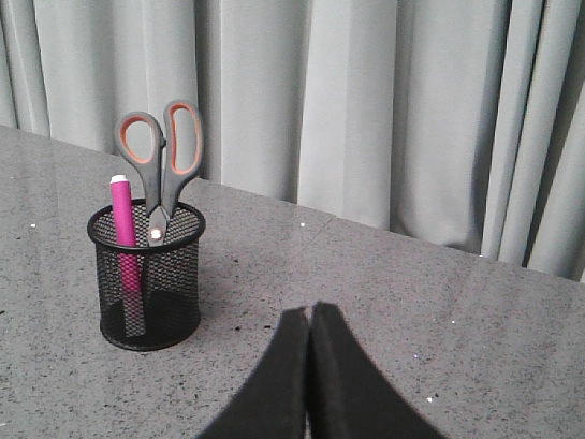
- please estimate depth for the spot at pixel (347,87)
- 60.1cm
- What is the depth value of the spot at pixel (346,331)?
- 9.9cm
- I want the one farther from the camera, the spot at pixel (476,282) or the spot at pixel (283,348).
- The spot at pixel (476,282)
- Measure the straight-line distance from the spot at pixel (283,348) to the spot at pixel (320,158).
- 58.2cm
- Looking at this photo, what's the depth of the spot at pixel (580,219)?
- 59.4cm
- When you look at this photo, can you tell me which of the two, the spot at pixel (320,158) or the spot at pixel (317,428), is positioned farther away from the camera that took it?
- The spot at pixel (320,158)
